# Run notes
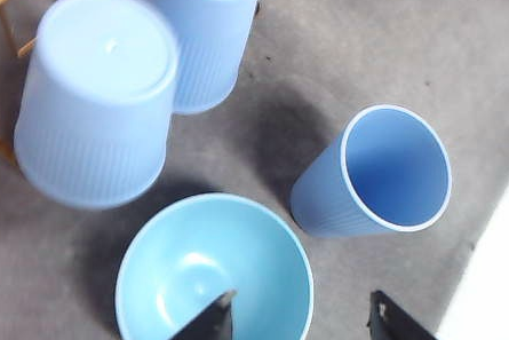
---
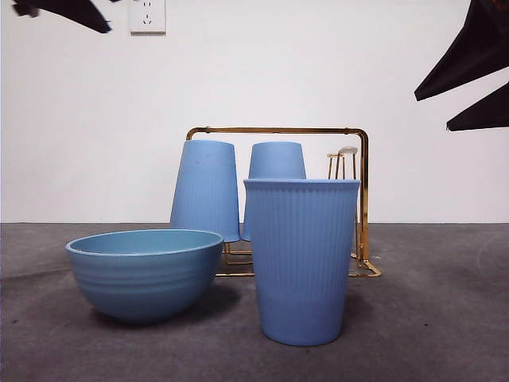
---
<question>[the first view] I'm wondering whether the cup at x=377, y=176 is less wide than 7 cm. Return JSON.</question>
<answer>{"value": false}</answer>
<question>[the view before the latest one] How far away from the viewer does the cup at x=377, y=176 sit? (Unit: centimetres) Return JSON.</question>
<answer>{"value_cm": 39.3}</answer>
